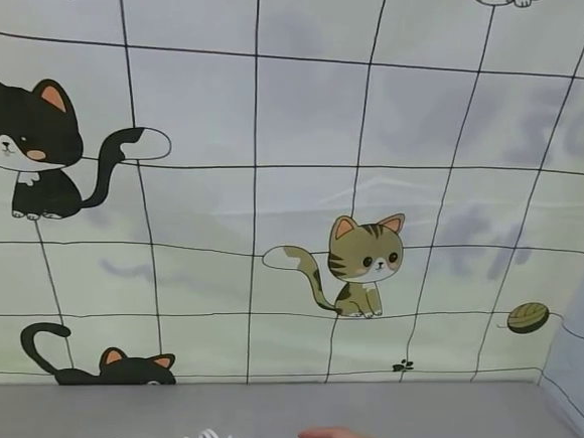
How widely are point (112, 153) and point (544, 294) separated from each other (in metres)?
0.613

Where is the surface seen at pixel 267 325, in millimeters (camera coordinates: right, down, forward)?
(-33, 162, 641)

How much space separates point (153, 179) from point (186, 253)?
0.111m

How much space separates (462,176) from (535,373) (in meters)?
0.408

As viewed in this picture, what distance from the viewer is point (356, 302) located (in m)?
0.633

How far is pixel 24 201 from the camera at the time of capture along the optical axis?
0.517 m

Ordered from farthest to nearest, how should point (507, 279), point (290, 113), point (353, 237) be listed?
1. point (507, 279)
2. point (353, 237)
3. point (290, 113)

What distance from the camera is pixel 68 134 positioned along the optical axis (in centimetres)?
47.4

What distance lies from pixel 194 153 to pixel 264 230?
0.408 feet

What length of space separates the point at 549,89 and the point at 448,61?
0.445ft

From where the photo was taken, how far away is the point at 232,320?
2.066ft

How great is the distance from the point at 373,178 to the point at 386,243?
9.9cm

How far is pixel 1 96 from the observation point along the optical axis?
17.95 inches

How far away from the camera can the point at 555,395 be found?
2.265ft

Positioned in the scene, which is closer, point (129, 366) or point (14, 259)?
point (14, 259)

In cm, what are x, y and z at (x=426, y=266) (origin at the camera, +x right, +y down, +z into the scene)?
(18.2, 7.2, 63.8)

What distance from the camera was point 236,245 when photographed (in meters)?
0.554

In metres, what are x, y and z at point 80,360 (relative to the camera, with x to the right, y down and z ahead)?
(-0.284, 0.212, 0.635)

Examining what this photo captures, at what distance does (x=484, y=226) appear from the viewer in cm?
62.0

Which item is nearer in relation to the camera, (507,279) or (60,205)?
(60,205)

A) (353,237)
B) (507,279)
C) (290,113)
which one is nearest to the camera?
(290,113)

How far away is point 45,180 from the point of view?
509 millimetres
